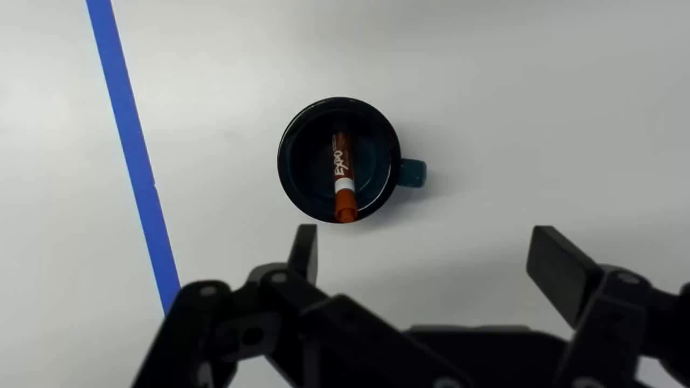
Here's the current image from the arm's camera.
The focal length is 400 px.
**Tell me the distance from the camera to the marker located at (344, 173). Measure in cm.**
33.9

**What depth does the camera see the point at (264, 231) at, in cm?**
42.0

**How far back from the lens is the point at (158, 314), in cm?**
42.4

**I want to know how far the point at (303, 250) is from the camera. Measure in cm.**
13.3

**Can you see whether the point at (237, 309) or the point at (534, 328) is farther from the camera?**
point at (534, 328)

**Estimate the distance from the camera to the point at (299, 98). Measure in cm.**
40.8

**what is distance of the point at (658, 150) to the camera
Measure in cm.**
43.0

